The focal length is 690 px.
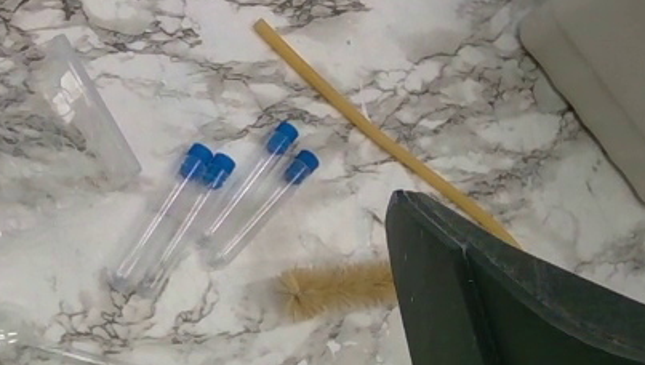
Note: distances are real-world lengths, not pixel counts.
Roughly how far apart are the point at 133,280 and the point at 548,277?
26.6 cm

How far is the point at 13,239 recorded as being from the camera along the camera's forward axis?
31.0cm

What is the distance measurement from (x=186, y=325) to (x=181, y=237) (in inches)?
1.71

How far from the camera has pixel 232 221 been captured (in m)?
0.367

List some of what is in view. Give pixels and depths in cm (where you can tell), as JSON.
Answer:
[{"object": "tubes", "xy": [184, 210], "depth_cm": 35.5}, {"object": "clear uncapped tube", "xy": [85, 104]}]

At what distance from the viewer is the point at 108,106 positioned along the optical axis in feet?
1.135

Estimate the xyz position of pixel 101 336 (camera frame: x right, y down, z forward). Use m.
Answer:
(-0.105, 0.073, 0.322)

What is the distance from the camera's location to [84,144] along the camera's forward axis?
33.6 centimetres

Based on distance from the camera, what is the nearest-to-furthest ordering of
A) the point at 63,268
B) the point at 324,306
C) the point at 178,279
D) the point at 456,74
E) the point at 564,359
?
the point at 564,359
the point at 63,268
the point at 178,279
the point at 324,306
the point at 456,74

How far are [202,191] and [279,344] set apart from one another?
0.089 meters

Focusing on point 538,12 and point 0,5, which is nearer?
point 0,5

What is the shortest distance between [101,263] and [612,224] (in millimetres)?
355

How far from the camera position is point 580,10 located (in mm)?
452

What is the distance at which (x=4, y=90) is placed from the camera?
32.0 centimetres

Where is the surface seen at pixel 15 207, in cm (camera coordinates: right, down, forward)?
(-14.5, 1.2, 31.3)

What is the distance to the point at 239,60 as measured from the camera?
391mm

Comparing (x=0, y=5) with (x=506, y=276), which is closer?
(x=506, y=276)

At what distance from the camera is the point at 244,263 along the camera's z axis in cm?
36.7
